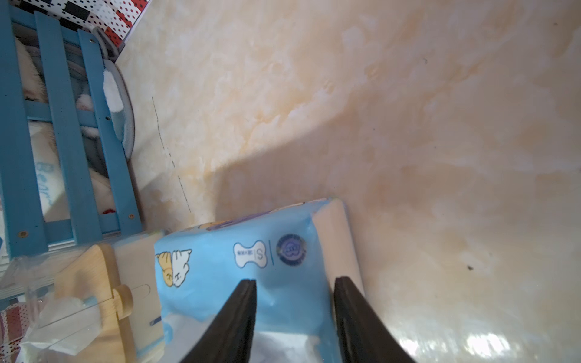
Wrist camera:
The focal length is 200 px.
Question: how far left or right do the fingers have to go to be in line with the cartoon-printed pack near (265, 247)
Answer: Roughly 1.5 cm to the left for the cartoon-printed pack near (265, 247).

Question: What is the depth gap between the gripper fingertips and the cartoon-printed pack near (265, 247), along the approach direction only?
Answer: About 1.5 cm.

